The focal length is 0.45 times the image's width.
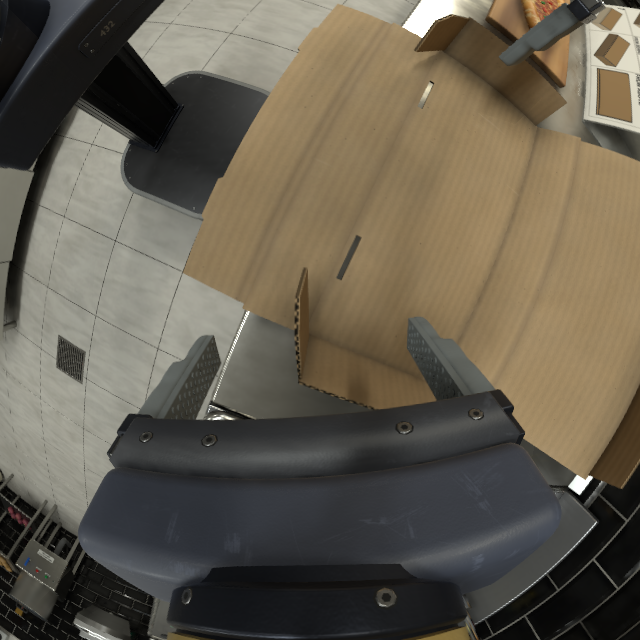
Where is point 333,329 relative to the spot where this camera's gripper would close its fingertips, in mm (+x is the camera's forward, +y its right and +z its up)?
(66, 16, 5)

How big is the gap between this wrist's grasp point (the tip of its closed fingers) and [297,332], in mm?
10

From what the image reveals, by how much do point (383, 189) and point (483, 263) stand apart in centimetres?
11.3

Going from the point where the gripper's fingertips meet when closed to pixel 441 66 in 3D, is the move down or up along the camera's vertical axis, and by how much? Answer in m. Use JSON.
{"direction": "up", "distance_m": 0.248}

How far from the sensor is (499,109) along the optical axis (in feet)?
0.635

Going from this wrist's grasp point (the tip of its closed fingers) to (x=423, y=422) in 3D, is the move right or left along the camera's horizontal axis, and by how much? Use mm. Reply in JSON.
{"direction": "right", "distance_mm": 31}

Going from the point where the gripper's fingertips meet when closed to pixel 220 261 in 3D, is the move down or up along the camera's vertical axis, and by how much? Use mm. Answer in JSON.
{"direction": "up", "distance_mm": 56}

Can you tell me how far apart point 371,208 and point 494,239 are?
0.401 ft

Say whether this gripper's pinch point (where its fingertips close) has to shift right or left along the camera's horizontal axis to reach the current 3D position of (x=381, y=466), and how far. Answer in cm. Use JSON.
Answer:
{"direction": "right", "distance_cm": 1.9}

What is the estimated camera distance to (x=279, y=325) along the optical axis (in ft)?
0.744

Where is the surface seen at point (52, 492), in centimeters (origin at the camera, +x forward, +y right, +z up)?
(126.9, -208.8, -134.6)

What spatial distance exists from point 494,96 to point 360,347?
0.286m

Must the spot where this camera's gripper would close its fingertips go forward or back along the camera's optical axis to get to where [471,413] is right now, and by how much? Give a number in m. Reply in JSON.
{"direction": "back", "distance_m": 0.096}

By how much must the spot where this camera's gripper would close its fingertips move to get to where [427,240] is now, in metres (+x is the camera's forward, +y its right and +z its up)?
(0.056, 0.093, 0.077)

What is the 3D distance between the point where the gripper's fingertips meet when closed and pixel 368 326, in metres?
0.082

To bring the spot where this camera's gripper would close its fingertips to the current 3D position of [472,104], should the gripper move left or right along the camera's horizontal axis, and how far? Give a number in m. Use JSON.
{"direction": "right", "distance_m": 0.147}

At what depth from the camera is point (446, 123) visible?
19.5cm

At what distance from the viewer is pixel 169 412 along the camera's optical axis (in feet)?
0.325

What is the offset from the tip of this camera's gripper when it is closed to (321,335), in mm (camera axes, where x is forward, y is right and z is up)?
(66, 6, 0)

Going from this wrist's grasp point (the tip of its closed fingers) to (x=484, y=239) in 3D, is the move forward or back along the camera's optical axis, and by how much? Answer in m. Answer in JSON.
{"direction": "forward", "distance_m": 0.061}
